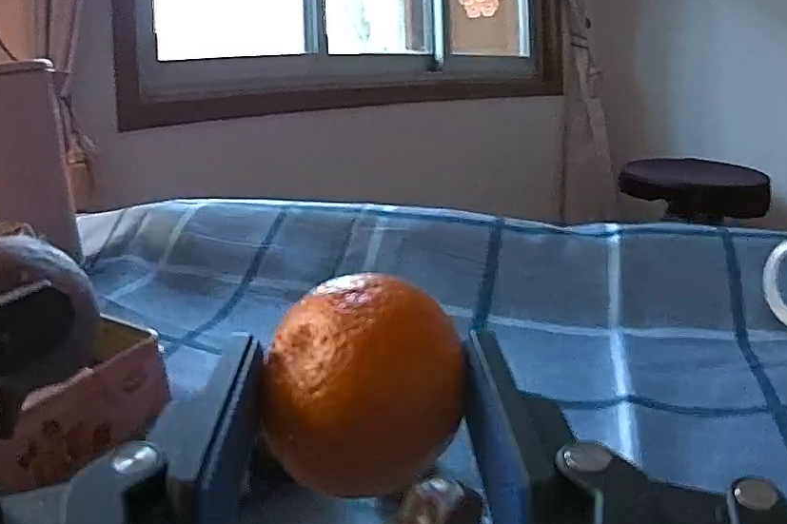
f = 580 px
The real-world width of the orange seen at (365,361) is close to 3.8 centimeters.
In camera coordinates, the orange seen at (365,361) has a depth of 10.0 centimeters.
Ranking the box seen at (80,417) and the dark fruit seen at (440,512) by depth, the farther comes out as the box.
